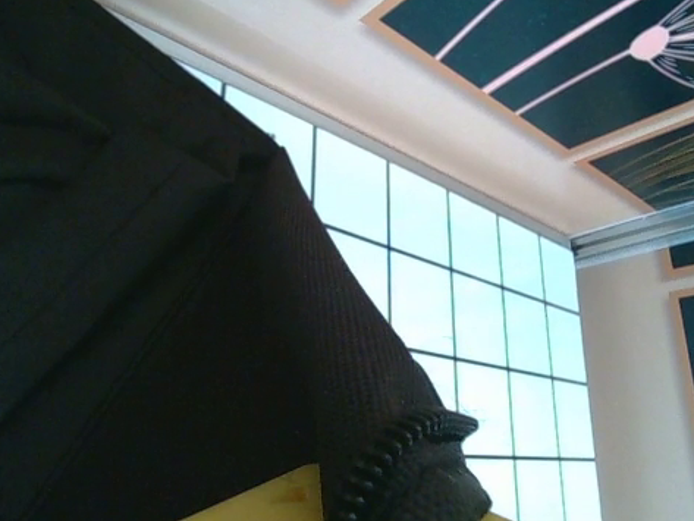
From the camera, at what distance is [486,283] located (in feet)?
2.280

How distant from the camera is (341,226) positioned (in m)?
0.551

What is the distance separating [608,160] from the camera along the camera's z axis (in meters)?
0.697

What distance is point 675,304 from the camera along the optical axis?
823mm

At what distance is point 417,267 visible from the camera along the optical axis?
2.017 ft

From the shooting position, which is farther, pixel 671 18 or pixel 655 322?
pixel 655 322

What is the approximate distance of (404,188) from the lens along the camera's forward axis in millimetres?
632

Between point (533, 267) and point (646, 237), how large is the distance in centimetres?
20.8

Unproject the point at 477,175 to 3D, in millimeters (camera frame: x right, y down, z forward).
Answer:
(160, -104, 721)

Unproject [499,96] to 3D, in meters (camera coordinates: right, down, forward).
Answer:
(0.149, -0.160, 0.576)

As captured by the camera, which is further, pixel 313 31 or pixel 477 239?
pixel 477 239

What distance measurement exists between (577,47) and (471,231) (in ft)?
0.813

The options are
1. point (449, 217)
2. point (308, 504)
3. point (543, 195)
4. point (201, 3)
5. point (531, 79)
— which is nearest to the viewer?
point (308, 504)

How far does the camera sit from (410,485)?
6.2 cm

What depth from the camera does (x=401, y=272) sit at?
1.949ft

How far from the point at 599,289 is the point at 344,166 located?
0.536 metres

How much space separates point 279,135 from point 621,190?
19.12 inches
